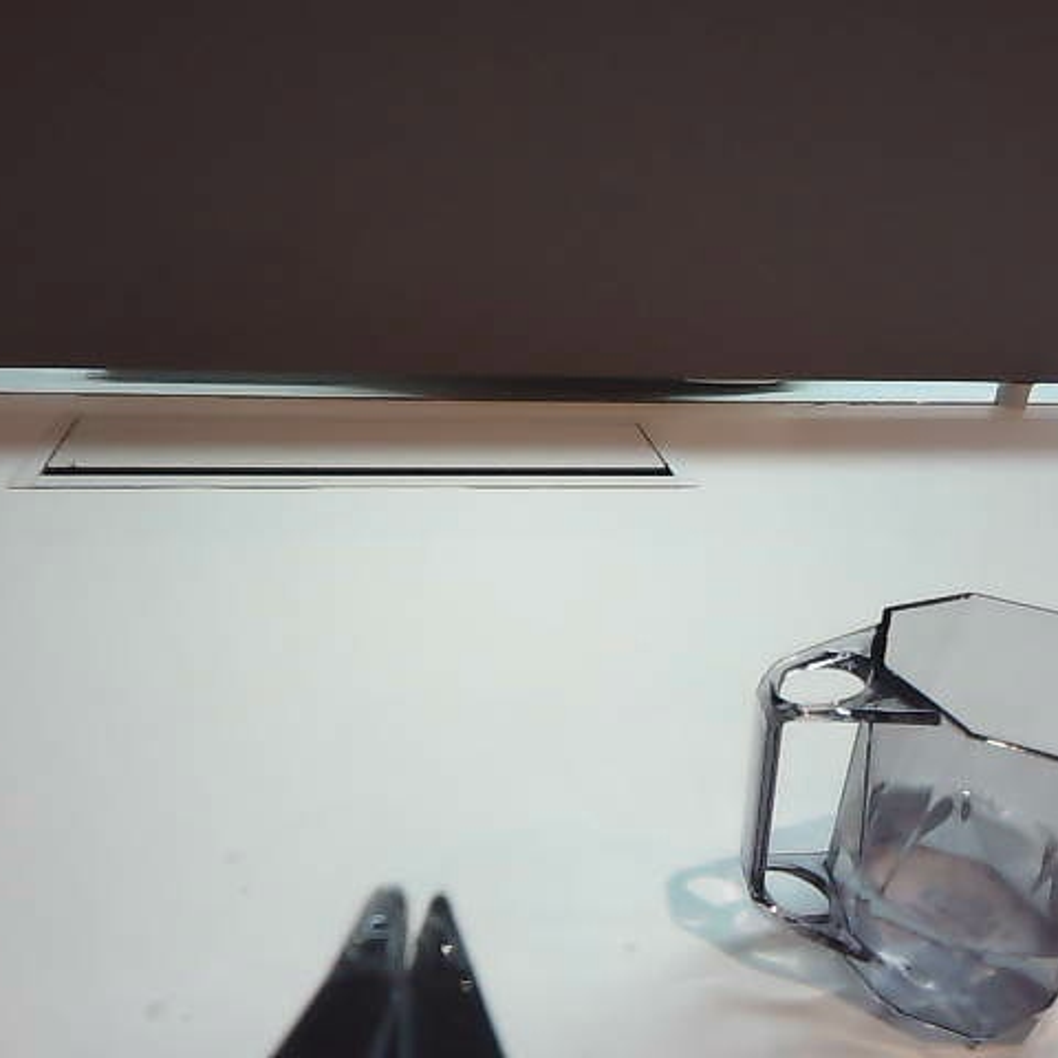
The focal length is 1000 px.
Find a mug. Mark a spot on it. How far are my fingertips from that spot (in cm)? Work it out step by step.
Where the fingertips would meet: pixel (414, 932), depth ≈ 9.5 cm
Mug: pixel (1026, 754), depth ≈ 23.0 cm
Ahead = object depth - fingertip depth = 23.0 - 9.5 = 13.5 cm
Right of the fingertips ≈ 12.6 cm
Down from the fingertips ≈ 1.3 cm
Straight-line distance = √(ahead² + right² + down²) = √(13.5² + 12.6² + 1.3²) = 18.5 cm
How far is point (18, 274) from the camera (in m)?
0.632
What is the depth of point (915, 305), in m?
0.727
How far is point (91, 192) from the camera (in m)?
0.613
